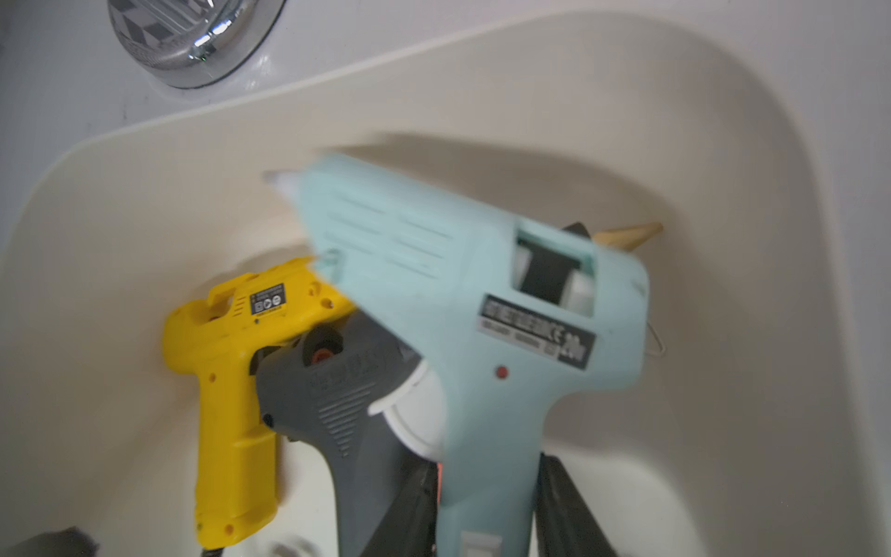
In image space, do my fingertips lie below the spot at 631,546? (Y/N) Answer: N
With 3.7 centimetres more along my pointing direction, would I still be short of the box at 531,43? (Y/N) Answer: N
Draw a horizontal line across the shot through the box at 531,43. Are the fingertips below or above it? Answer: below
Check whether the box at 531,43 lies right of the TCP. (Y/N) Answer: Y
